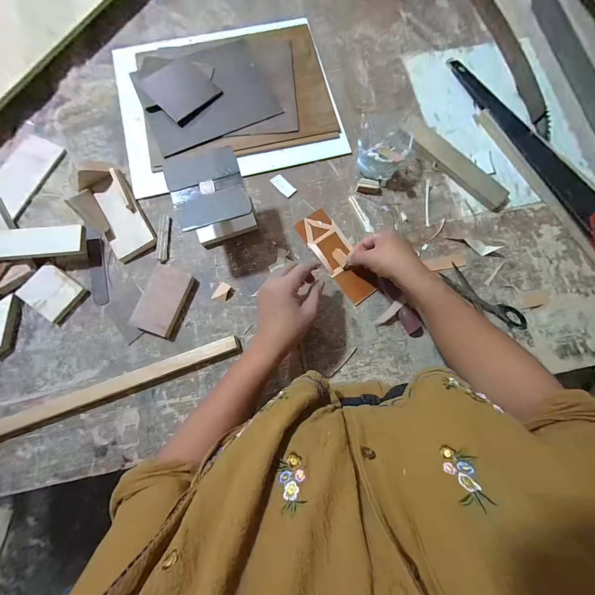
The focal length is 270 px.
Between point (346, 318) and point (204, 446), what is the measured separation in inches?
10.50

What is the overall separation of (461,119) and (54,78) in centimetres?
79.0

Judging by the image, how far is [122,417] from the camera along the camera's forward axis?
15.80 inches

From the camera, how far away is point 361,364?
0.421m

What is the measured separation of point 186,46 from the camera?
521 mm

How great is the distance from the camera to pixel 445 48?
0.555 m

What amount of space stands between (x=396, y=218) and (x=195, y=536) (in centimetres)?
48.6

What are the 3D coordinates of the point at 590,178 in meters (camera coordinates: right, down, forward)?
(0.549, -0.223, 0.498)

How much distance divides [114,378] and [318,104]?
0.599m

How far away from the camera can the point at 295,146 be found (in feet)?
1.622

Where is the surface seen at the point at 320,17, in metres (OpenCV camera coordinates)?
(0.049, -0.588, 0.557)

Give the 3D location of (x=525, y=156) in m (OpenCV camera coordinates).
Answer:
(0.416, -0.257, 0.485)

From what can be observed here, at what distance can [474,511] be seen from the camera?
14.9 centimetres

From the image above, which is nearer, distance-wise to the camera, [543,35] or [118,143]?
[118,143]

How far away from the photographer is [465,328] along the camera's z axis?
321mm

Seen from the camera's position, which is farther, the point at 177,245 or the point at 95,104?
the point at 95,104

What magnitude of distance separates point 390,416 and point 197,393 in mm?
289

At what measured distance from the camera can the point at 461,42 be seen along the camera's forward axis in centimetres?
56.9

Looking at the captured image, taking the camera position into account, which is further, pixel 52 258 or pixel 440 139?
pixel 440 139

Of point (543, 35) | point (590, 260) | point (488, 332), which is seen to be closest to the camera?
point (488, 332)

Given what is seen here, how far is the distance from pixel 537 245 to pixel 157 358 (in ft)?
2.205

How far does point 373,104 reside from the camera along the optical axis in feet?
1.706

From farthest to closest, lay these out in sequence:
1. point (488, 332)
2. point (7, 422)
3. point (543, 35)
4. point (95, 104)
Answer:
point (543, 35) → point (95, 104) → point (7, 422) → point (488, 332)
